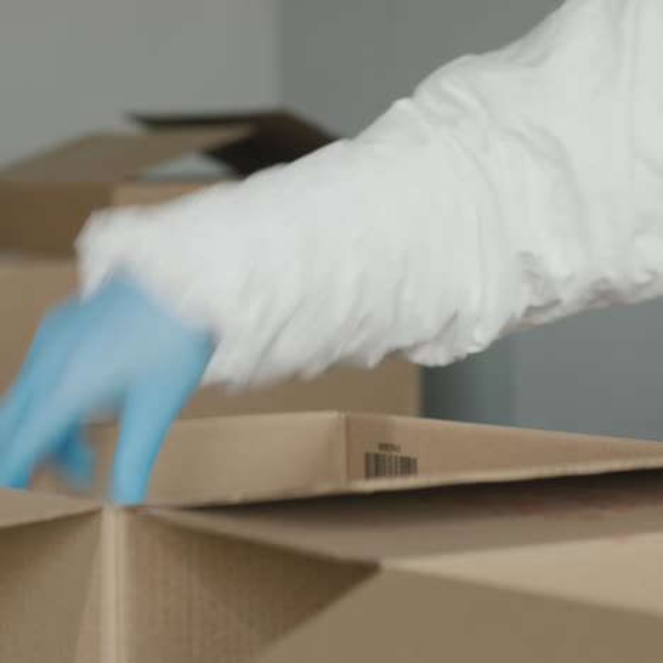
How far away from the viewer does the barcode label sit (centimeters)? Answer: It's about 225 centimeters away.
